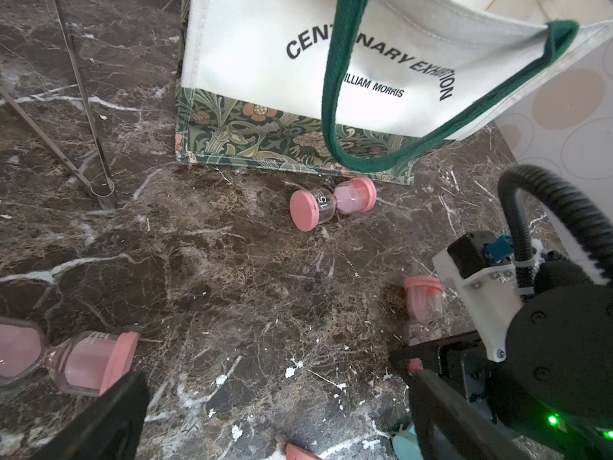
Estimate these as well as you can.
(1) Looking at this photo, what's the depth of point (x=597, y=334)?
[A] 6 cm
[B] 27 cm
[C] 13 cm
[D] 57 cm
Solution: C
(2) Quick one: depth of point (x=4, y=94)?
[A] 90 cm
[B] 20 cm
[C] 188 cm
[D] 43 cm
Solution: B
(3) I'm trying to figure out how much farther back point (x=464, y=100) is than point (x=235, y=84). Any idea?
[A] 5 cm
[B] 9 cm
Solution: B
